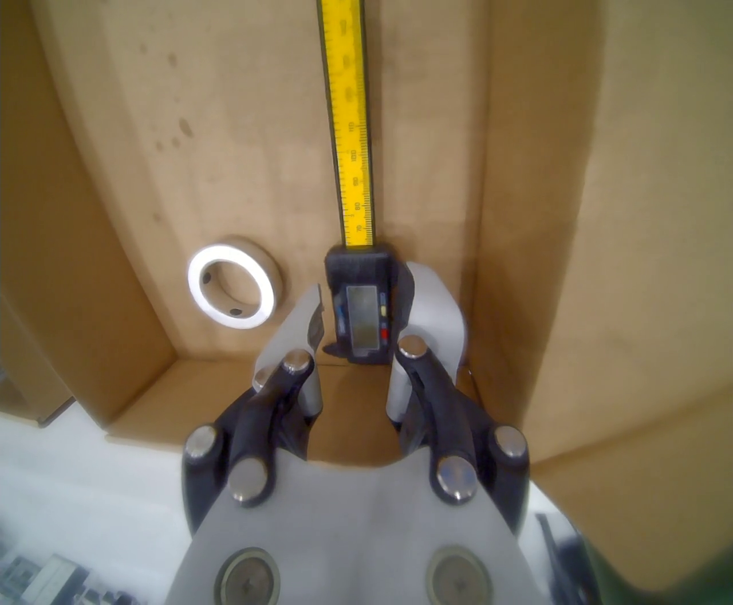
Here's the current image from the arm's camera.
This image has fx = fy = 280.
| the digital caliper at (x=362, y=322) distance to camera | 12.9 centimeters |
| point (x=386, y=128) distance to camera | 11.3 centimeters |
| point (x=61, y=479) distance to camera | 26.1 centimeters |
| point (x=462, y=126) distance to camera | 10.8 centimeters |
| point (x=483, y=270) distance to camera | 12.5 centimeters |
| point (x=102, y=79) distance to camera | 11.9 centimeters |
